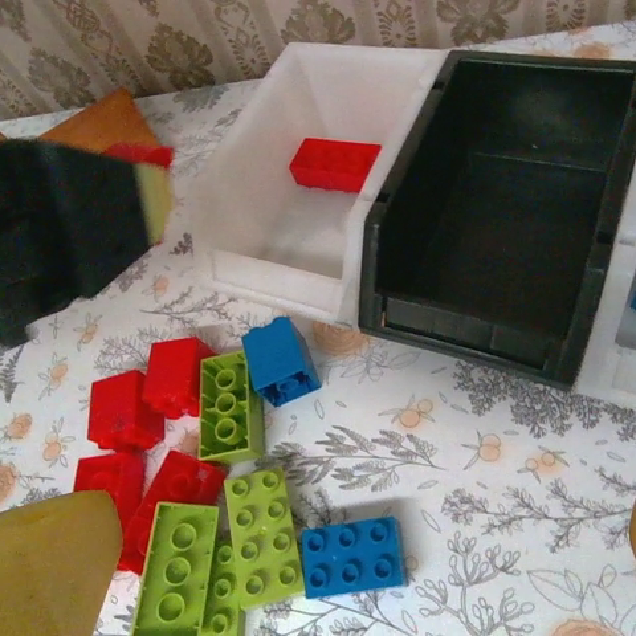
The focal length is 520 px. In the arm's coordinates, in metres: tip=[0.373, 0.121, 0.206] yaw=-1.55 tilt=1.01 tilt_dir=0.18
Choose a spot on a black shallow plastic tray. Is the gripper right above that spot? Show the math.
Black shallow plastic tray: at (493, 219)
Where the gripper would land: (466, 589)
Gap right in the picture ≈ 0.042 m
Gap up in the picture ≈ 0.219 m
Picture right, in the arm's axes = (cos(yaw), sin(yaw)) = (cos(-1.55), sin(-1.55)) = (0.021, -1.000)
Picture up, in the arm's axes = (-sin(yaw), cos(yaw)) = (1.000, 0.021)
Move = gap right · picture right + gap up · picture up = 0.042 · (0.021, -1.000) + 0.219 · (1.000, 0.021) = (0.220, -0.037) m
Target = tip + move = (0.373, 0.121) + (0.220, -0.037) = (0.593, 0.084) m
Length of the move = √(0.220² + (-0.037)²) = 0.223 m
Lined up (within 0.02 m)? 0.223 ≥ 0.02, so no
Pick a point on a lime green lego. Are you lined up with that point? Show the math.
Lime green lego: at (269, 577)
Where the gripper would land: (466, 589)
Gap right in the picture ≈ -0.093 m
Gap up in the picture ≈ 0.006 m
Picture right, in the arm's axes = (cos(yaw), sin(yaw)) = (cos(-1.55), sin(-1.55)) = (0.021, -1.000)
Picture up, in the arm's axes = (-sin(yaw), cos(yaw)) = (1.000, 0.021)
Move = gap right · picture right + gap up · picture up = -0.093 · (0.021, -1.000) + 0.006 · (1.000, 0.021) = (0.004, 0.093) m
Target = tip + move = (0.373, 0.121) + (0.004, 0.093) = (0.377, 0.214) m
Length of the move = √(0.004² + 0.093²) = 0.093 m
Lined up (within 0.02 m)? 0.093 ≥ 0.02, so no
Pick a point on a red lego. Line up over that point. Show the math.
Red lego: at (326, 164)
Where the gripper would land: (466, 589)
Gap right in the picture ≈ -0.069 m
Gap up in the picture ≈ 0.275 m
Picture right, in the arm's axes = (cos(yaw), sin(yaw)) = (cos(-1.55), sin(-1.55)) = (0.021, -1.000)
Picture up, in the arm's axes = (-sin(yaw), cos(yaw)) = (1.000, 0.021)
Move = gap right · picture right + gap up · picture up = -0.069 · (0.021, -1.000) + 0.275 · (1.000, 0.021) = (0.274, 0.075) m
Target = tip + move = (0.373, 0.121) + (0.274, 0.075) = (0.647, 0.196) m
Length of the move = √(0.274² + 0.075²) = 0.284 m
Lined up to begin with (within 0.02 m)? 0.284 ≥ 0.02, so no
